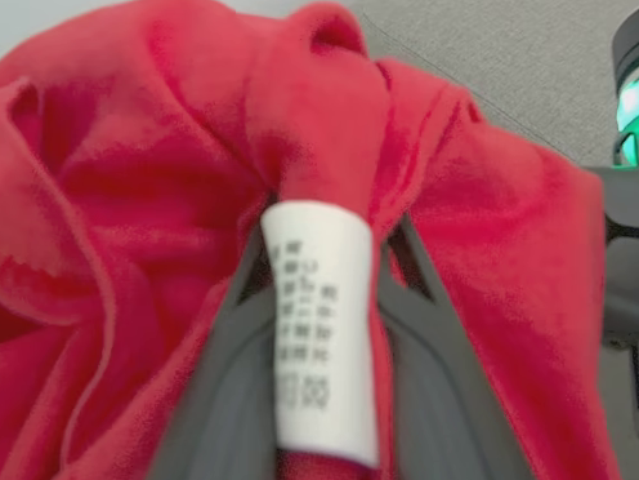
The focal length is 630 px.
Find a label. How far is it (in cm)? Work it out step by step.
Pixel: (320, 337)
Edges: (316, 201), (323, 455)
Size in the image = √((323 - 316)² + (455 - 201)²) = 254 px
True size ≈ 3.0 cm
Distance from the camera = focal length · true size / size in the image = 630 · 3.0 / 254 = 7.4 cm
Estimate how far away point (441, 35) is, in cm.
56.4
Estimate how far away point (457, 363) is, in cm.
7.2
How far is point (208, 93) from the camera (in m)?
0.10
